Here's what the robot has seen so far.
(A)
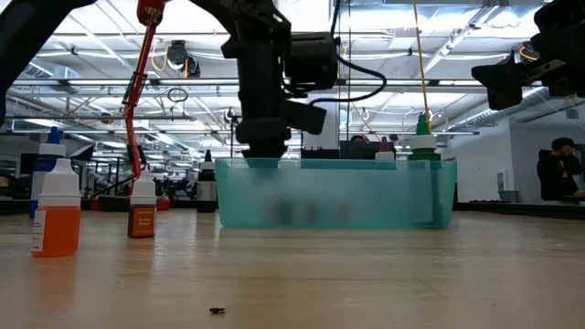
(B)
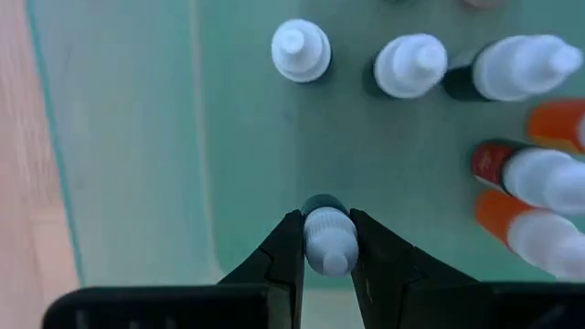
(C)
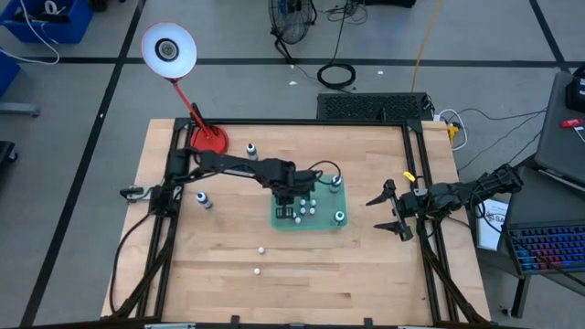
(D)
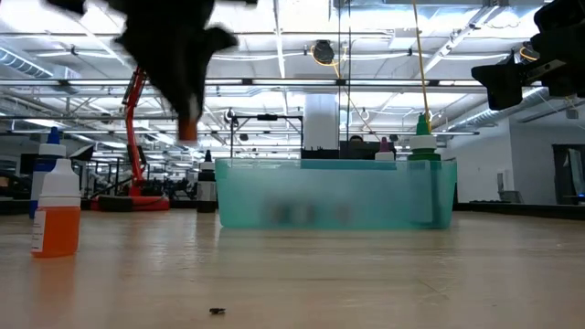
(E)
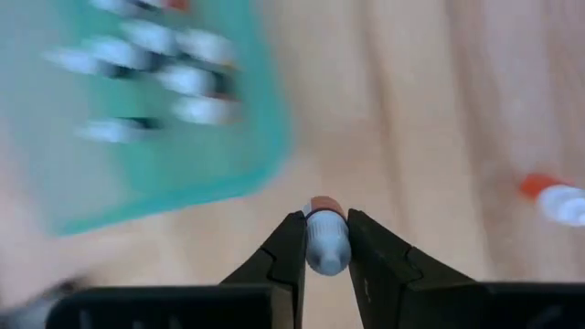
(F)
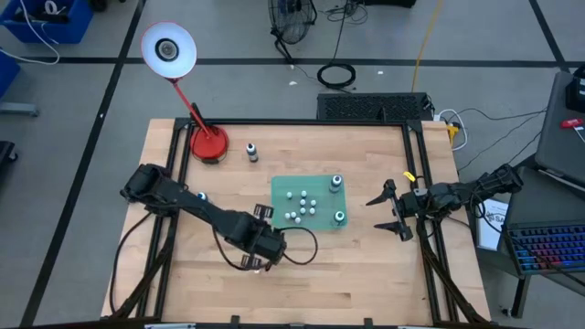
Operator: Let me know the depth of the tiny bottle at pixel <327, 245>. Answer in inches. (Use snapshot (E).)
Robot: 3.4 inches
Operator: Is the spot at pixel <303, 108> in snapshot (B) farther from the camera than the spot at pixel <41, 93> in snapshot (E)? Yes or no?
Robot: no
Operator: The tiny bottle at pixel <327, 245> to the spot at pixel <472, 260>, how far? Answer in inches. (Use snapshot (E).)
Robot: 6.2 inches
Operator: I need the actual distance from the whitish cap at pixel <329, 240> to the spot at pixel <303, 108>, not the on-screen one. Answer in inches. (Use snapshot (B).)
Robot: 2.6 inches
